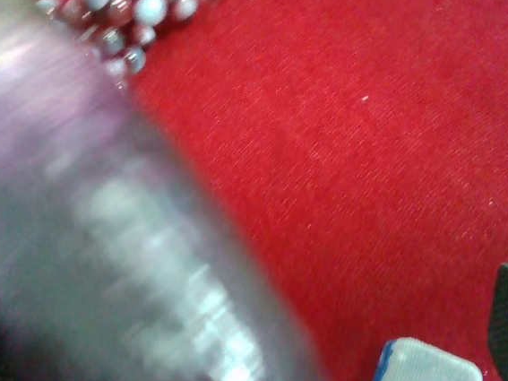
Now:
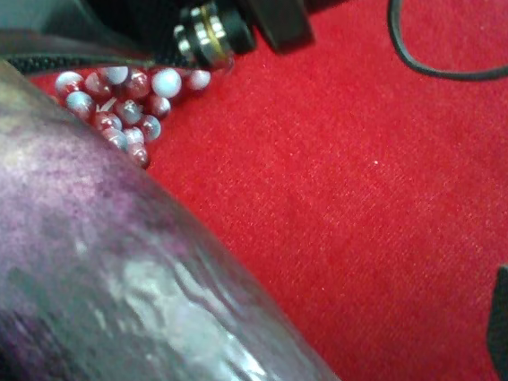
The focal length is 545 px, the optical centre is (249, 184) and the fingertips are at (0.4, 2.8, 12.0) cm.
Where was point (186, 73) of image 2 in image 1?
[171, 0]
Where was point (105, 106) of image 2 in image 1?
[86, 33]
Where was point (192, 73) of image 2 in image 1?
[176, 1]
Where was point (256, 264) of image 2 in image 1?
[242, 203]
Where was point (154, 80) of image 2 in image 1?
[137, 6]
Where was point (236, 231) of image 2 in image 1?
[220, 169]
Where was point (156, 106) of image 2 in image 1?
[139, 36]
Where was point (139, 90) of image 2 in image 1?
[121, 17]
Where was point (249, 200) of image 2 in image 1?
[235, 137]
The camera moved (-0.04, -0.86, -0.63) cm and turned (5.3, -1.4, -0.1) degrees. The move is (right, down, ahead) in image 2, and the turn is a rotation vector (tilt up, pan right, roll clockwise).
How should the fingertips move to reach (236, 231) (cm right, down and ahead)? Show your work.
Same point in image 1: (220, 169)
Lens distortion: small
Without the rotation = (220, 169) rotated by (-5.3, 1.4, 0.1) degrees = (233, 219)
Shift in y = 219 - 231 = -12 px
Pixels from centre = 219 - 184 = 35 px
Depth = (focal length * move down - pixels from centre * move ahead) / shift = (545 * (-0.86) - 35 * (-0.63)) / (-12) = (-468.7 - (-22.05)) / (-12) = -446.65 / (-12) = 37.2 cm
Right of the camera = (x - centre x) * depth / focal length = (236 - 249) * 37.2 / 545 = -0.9 cm
Down from the camera = (y - centre y) * depth / focal length = (231 - 184) * 37.2 / 545 = 3.2 cm
From the fingertips = (right, down, depth) - fingertips = (-0.9, 3.2, 37.2) - (0.4, 2.8, 12.0) = (-1.3, 0.4, 25.2) cm
Between the fingers? no
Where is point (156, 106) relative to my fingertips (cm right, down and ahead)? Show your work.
Same point in image 1: (139, 36)
Lens distortion: small, but the parallax is too slight for a reliable depth
Depth by eye ≈ 36.1 cm
Right of the camera = (x - centre x) * depth / focal length = (156 - 249) * 36.1 / 545 = -6.2 cm
Down from the camera = (y - centre y) * depth / focal length = (106 - 184) * 36.1 / 545 = -5.2 cm
From the fingertips = (right, down, depth) - fingertips = (-6.2, -5.2, 36.1) - (0.4, 2.8, 12.0) = (-6.6, -8.0, 24.1) cm
Between the fingers? no
